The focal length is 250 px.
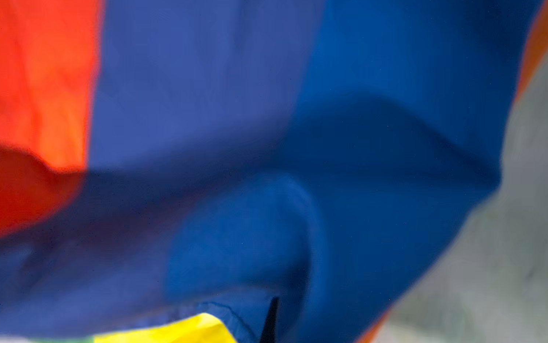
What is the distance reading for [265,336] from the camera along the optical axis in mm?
73

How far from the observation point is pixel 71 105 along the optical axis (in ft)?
0.387

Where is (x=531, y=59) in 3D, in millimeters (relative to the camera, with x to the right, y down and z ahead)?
(90, -37, 83)

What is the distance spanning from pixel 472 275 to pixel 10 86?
0.222 m

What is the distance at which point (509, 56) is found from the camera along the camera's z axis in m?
0.085

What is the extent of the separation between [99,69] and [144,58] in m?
0.025

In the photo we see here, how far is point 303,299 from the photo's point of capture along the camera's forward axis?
3.54 inches

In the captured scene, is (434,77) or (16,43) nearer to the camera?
(434,77)

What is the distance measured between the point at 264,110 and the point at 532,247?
0.113 m

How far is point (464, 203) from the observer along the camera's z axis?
93 mm

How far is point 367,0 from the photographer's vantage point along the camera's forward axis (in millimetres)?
86

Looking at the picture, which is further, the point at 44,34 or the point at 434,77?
the point at 44,34

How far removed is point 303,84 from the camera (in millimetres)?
96

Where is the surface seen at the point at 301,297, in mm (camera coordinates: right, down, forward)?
(11, 47, 100)

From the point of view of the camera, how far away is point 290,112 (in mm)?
99

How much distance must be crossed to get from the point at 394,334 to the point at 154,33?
0.514ft

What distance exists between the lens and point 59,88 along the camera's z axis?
11.8 centimetres

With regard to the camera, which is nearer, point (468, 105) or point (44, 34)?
point (468, 105)

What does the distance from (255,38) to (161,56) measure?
0.042m

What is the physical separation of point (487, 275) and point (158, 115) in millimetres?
148

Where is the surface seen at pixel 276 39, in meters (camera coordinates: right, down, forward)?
(0.001, -0.048, 0.094)
